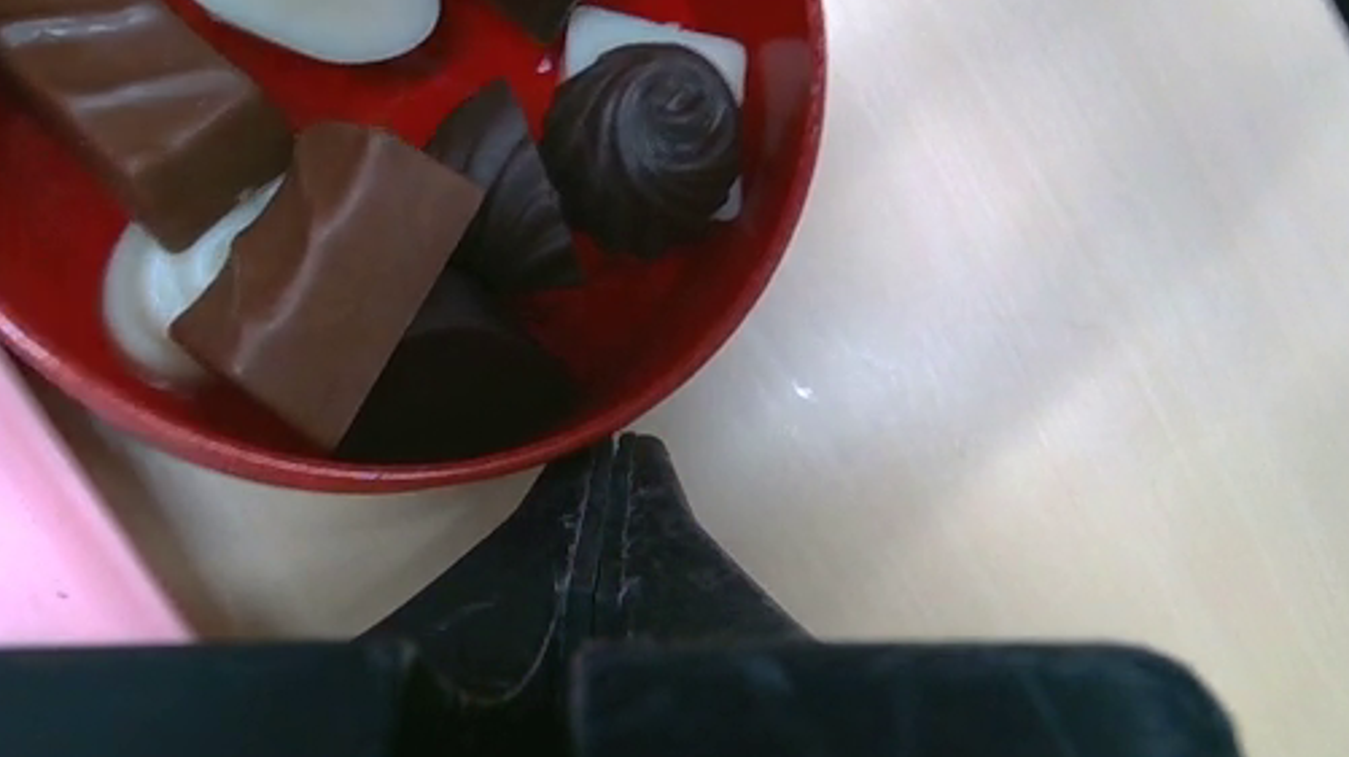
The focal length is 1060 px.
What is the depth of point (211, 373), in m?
0.120
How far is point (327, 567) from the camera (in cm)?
14.1
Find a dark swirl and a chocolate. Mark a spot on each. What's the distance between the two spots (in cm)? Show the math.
Dark swirl: at (642, 136), depth ≈ 13.2 cm
Chocolate: at (162, 119), depth ≈ 11.5 cm
Difference across the image ≈ 5.2 cm
Depth difference = 13.2 − 11.5 = 1.7 cm
Straight-line distance = √(difference across the image² + depth difference²) = √(5.2² + 1.7²) = 5.5 cm
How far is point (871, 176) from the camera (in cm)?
18.0
